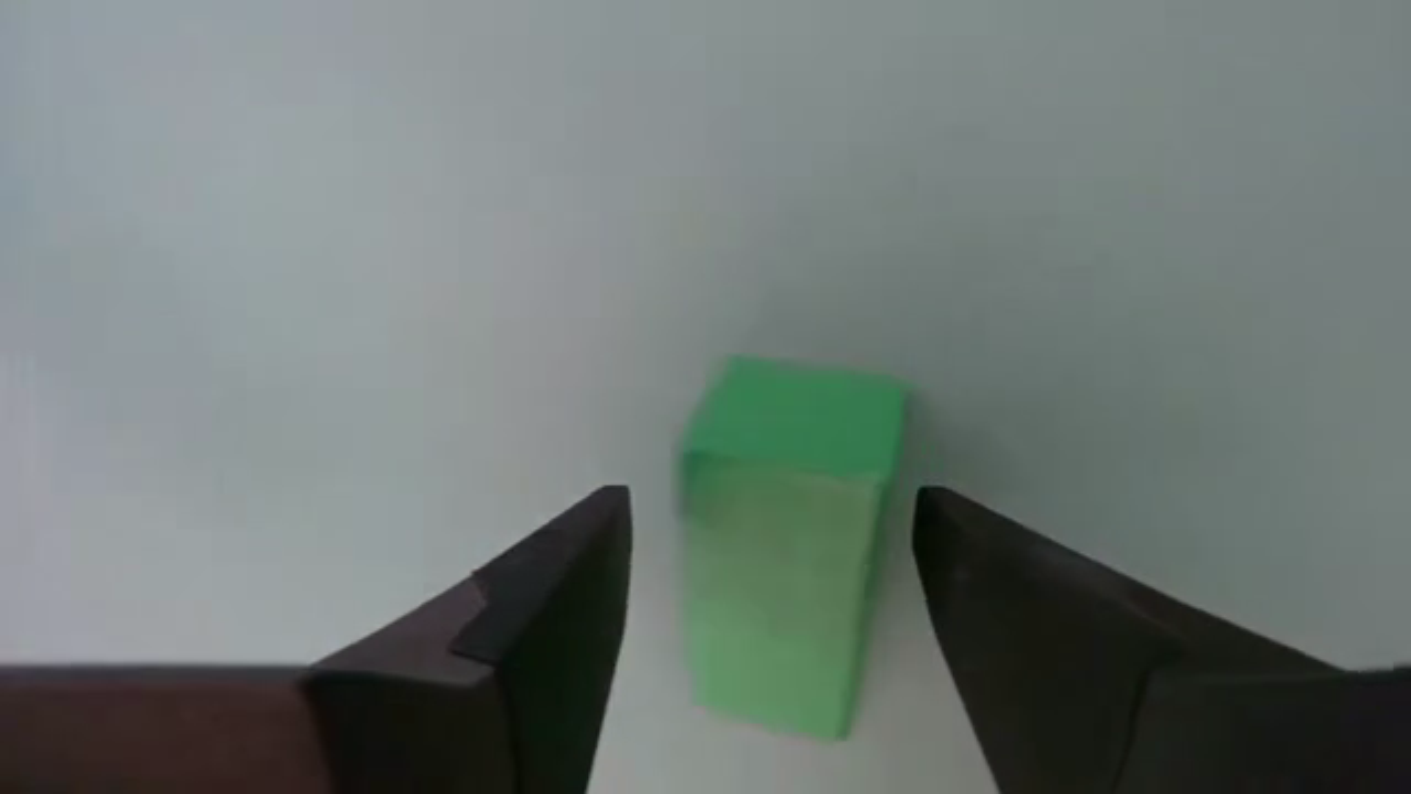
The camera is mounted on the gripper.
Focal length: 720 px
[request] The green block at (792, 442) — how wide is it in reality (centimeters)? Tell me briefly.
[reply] Around 2.8 centimeters, I'd say.
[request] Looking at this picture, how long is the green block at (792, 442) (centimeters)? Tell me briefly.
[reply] Maybe 6.0 centimeters.
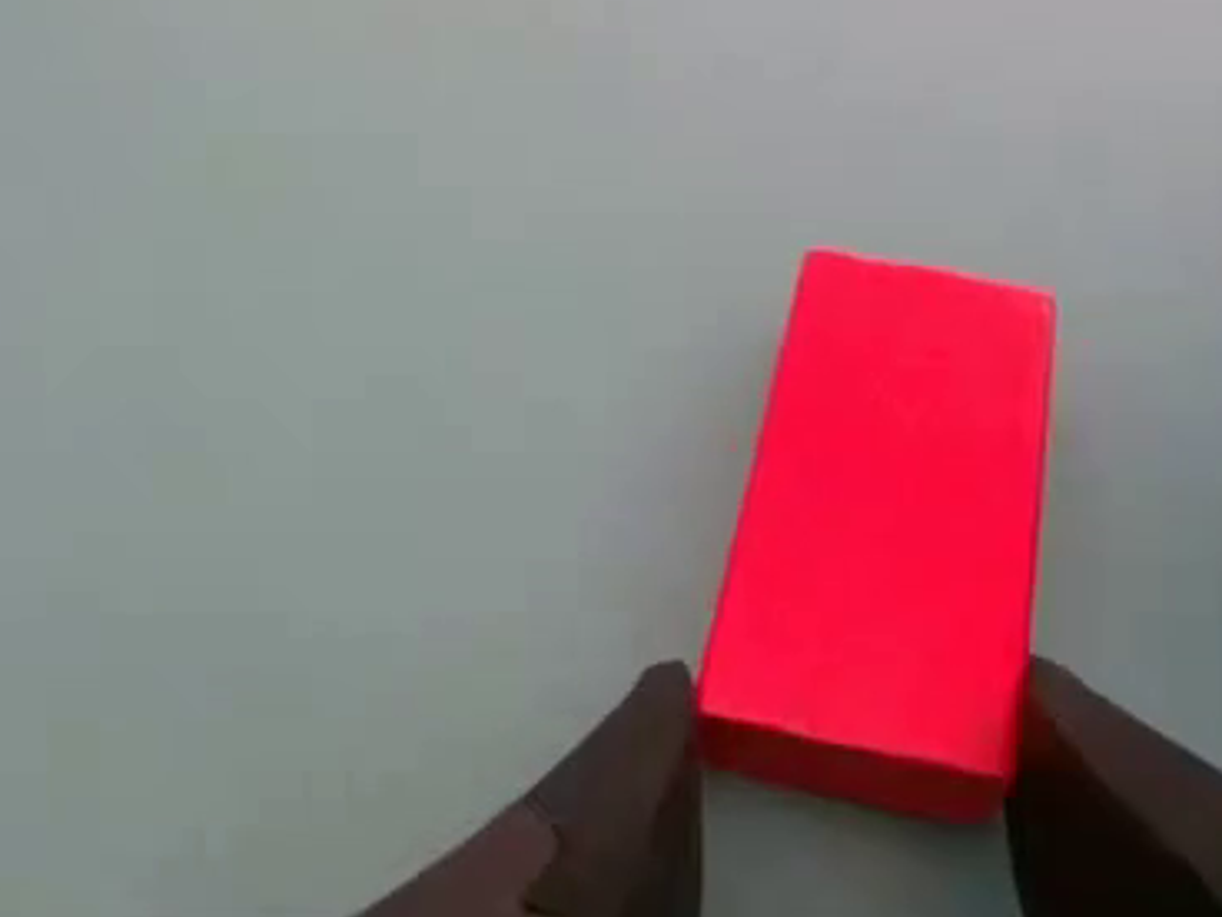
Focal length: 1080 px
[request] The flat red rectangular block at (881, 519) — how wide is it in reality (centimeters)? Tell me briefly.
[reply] Around 3.1 centimeters, I'd say.
